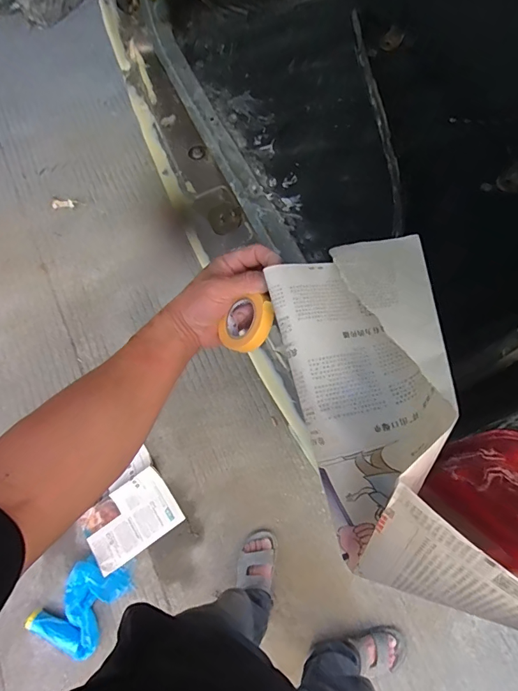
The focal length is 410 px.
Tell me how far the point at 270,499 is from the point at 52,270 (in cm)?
114.8

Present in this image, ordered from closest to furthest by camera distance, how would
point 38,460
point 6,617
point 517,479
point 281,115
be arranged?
point 517,479 → point 38,460 → point 281,115 → point 6,617

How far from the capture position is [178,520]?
4.004ft

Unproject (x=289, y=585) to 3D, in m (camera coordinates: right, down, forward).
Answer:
(0.086, 0.671, 1.146)

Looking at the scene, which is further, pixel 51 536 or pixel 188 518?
pixel 188 518

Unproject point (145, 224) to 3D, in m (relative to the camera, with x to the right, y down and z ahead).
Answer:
(-0.428, -0.454, 1.542)

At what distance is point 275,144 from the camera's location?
3.154 feet

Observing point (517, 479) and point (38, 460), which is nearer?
point (517, 479)

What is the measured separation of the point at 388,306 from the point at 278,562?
3.469ft

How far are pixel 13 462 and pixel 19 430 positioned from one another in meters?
0.03

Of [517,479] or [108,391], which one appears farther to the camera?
[108,391]

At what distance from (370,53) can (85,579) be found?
156.9cm

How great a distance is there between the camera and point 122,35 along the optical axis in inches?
44.43

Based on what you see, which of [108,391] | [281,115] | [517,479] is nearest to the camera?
[517,479]

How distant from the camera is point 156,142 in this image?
107.1 centimetres

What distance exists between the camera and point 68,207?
1611 millimetres

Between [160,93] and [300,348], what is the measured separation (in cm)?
104.9

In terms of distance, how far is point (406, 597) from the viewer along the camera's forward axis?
1100mm

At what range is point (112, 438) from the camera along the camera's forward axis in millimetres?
363

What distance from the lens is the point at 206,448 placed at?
1292 millimetres

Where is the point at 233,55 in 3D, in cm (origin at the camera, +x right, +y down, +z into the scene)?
(-6.6, -76.0, 107.6)

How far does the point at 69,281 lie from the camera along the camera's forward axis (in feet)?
4.95

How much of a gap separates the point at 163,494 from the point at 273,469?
34.1 centimetres
